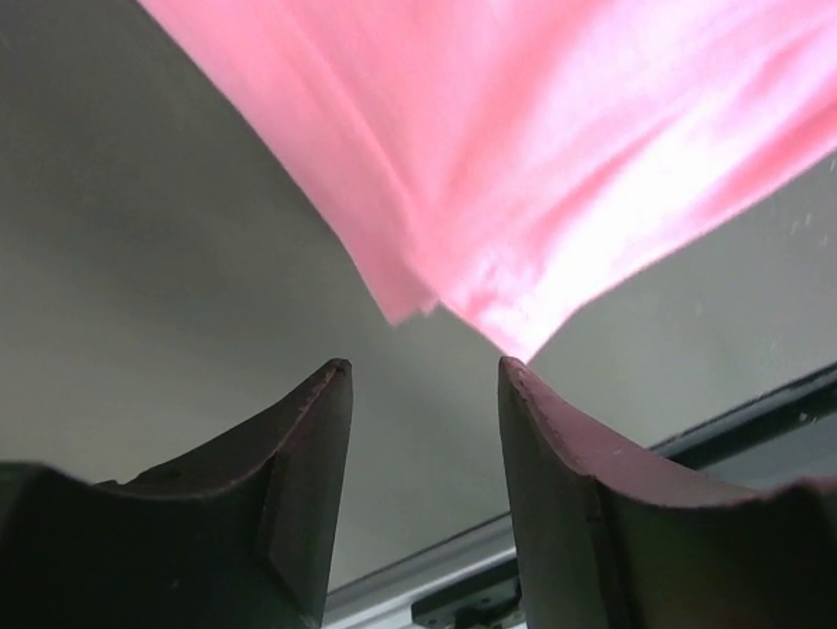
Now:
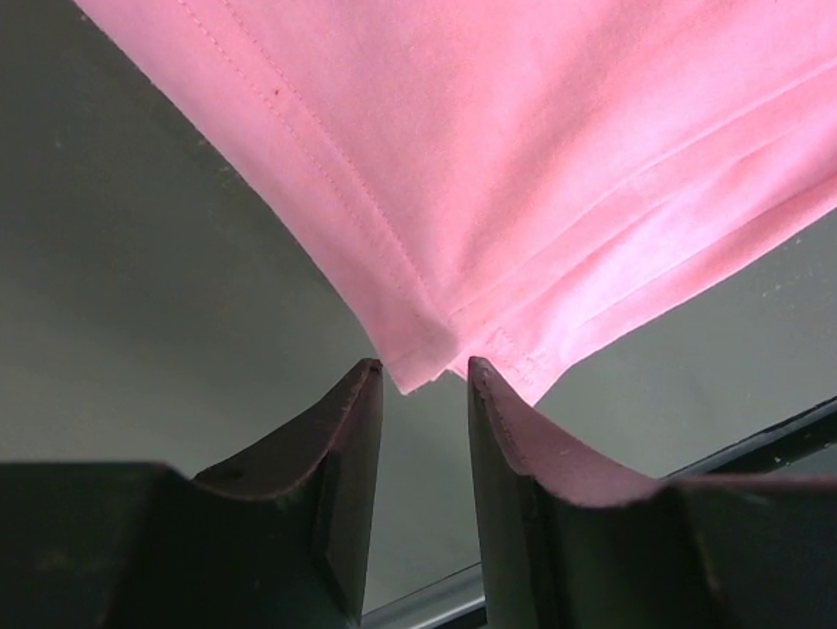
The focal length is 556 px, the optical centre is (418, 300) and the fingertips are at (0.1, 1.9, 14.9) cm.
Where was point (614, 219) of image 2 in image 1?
[624, 127]
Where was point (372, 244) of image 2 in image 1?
[351, 151]
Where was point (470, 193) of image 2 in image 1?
[460, 92]
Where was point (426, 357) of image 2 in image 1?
[416, 285]
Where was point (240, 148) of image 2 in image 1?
[205, 41]
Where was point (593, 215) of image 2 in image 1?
[599, 120]
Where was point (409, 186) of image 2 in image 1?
[392, 84]
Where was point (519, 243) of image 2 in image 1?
[516, 151]
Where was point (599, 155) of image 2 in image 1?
[606, 47]
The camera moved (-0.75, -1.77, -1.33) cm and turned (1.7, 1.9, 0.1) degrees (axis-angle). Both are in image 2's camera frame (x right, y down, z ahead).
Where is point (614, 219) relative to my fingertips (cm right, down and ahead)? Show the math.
Match in image 1: (624, 127)
Lens distortion: small
With the camera's turn undone = (624, 127) rotated by (-1.7, -1.9, -0.1) degrees = (601, 146)
Parallax in y = 146 − 219 = -73 px
Pixels from centre = 146 − 300 = -154 px
Depth = (focal length × move down − pixels from centre × move ahead) / parallax = (556 × (-1.77) − (-154) × (-1.33)) / (-73) = (-984.12 − 204.82) / (-73) = -1188.94 / (-73) = 16.3 cm
Right of the camera = (x − centre x) × depth / focal length = (614 − 418) × 16.3 / 556 = 5.7 cm
Down from the camera = (y − centre y) × depth / focal length = (219 − 300) × 16.3 / 556 = -2.4 cm
From the fingertips = (right, down, depth) − fingertips = (5.7, -2.4, 16.3) − (0.1, 1.9, 14.9) = (5.6, -4.3, 1.4) cm
Between the fingers? no
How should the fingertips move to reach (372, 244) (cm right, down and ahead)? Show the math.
Match in image 1: (351, 151)
Lens distortion: small
With the camera's turn undone = (351, 151) rotated by (-1.7, -1.9, -0.1) degrees = (333, 168)
Parallax in y = 168 − 244 = -76 px
Pixels from centre = 168 − 300 = -132 px
Depth = (focal length × move down − pixels from centre × move ahead) / parallax = (556 × (-1.77) − (-132) × (-1.33)) / (-76) = (-984.12 − 175.56) / (-76) = -1159.68 / (-76) = 15.3 cm
Right of the camera = (x − centre x) × depth / focal length = (372 − 418) × 15.3 / 556 = -1.3 cm
Down from the camera = (y − centre y) × depth / focal length = (244 − 300) × 15.3 / 556 = -1.5 cm
From the fingertips = (right, down, depth) − fingertips = (-1.3, -1.5, 15.3) − (0.1, 1.9, 14.9) = (-1.4, -3.4, 0.4) cm
Between the fingers? no
